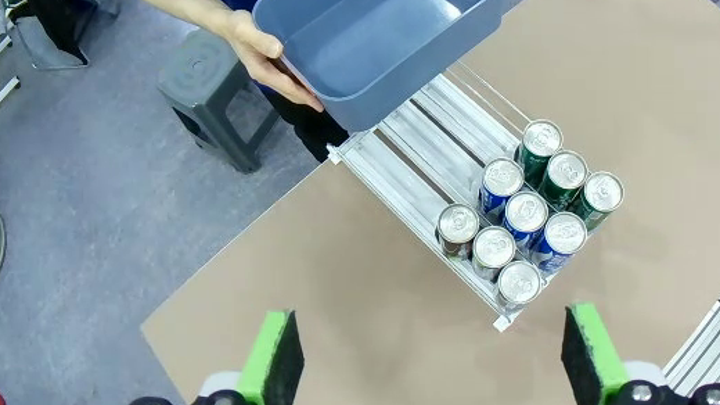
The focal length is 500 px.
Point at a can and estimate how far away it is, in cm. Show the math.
Position in the image: (526, 212)
Opposite edges: (509, 231), (539, 198)
Apparent span = √((539 − 509)² + (231 − 198)²) = 45 px
True span ≈ 5.4 cm
Distance = focal length × true span / apparent span = 500 × 5.4 / 45 = 60.0 cm
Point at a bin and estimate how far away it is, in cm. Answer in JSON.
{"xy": [384, 18], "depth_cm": 64.2}
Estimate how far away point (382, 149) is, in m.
0.78
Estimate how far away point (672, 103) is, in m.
0.79
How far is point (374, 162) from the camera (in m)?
0.78
